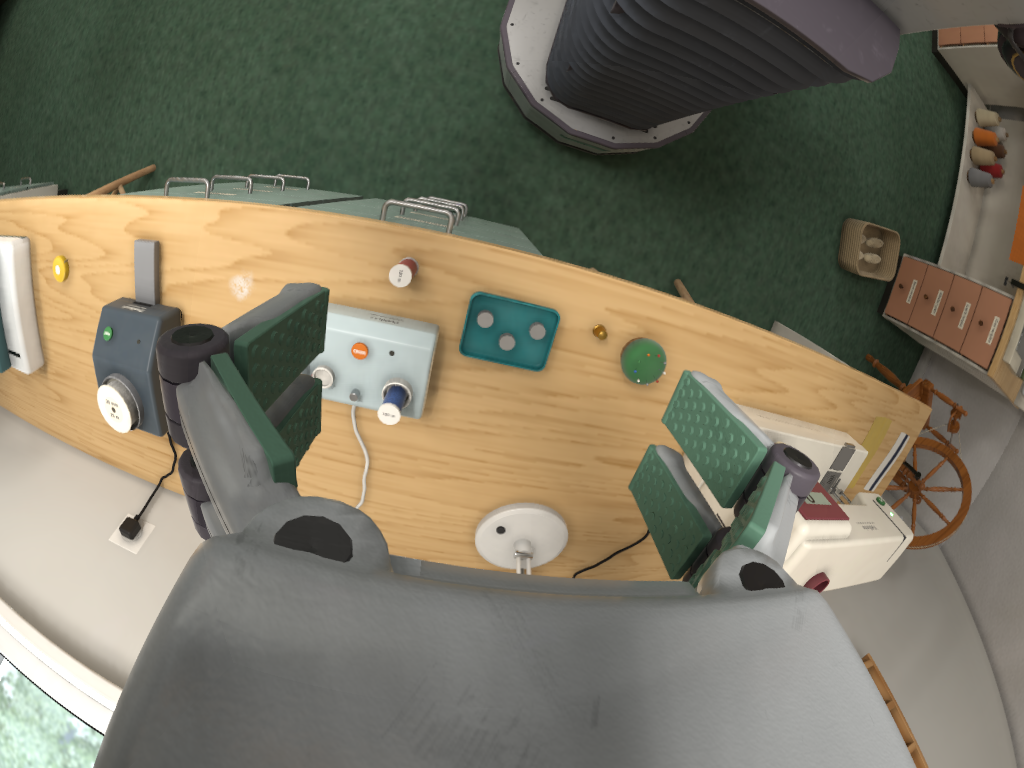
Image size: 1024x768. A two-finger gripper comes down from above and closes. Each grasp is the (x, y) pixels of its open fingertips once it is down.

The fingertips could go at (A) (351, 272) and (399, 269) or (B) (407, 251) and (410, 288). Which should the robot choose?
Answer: B

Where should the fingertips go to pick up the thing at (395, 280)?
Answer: [[392, 257], [418, 283]]

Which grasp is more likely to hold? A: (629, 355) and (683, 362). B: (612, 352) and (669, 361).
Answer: B

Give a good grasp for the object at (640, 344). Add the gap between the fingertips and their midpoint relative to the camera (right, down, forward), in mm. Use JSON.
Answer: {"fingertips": [[618, 378], [664, 339]], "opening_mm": 85, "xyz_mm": [180, -35, 553]}

